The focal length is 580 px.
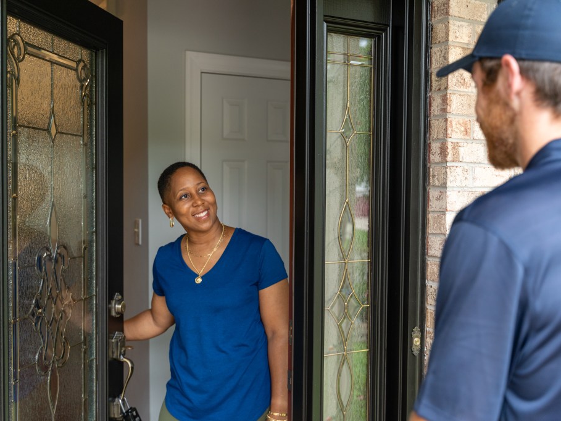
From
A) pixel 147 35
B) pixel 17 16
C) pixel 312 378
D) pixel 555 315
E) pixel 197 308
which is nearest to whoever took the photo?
pixel 555 315

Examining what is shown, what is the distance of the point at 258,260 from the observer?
90.2 inches

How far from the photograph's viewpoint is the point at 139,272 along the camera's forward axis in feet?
11.0

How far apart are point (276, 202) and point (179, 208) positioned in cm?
127

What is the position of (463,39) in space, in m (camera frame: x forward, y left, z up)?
(1.99, -0.62, 0.58)

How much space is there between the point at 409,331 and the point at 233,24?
213cm

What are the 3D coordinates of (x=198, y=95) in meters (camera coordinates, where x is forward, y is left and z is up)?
(3.28, 0.46, 0.65)

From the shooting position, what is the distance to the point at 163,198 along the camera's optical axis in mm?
2486

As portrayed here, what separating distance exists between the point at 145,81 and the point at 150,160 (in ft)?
1.42

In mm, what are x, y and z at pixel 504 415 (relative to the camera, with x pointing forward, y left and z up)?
(880, -336, -307)

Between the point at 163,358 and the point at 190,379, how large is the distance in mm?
1126

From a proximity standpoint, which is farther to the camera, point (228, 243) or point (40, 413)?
point (228, 243)

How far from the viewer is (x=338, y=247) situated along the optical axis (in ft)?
6.57

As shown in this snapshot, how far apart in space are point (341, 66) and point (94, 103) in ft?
2.85

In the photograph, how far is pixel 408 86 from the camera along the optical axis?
1988mm

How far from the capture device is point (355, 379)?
6.85 feet

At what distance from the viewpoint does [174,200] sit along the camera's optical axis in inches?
94.6

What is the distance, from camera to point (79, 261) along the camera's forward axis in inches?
79.2

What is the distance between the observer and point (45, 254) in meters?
1.83

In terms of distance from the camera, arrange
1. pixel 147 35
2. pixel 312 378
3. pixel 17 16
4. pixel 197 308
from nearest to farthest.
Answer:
pixel 17 16
pixel 312 378
pixel 197 308
pixel 147 35

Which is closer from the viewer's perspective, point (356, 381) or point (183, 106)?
point (356, 381)

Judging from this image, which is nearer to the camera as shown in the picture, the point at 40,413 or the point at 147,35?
the point at 40,413

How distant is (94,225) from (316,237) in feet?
2.62
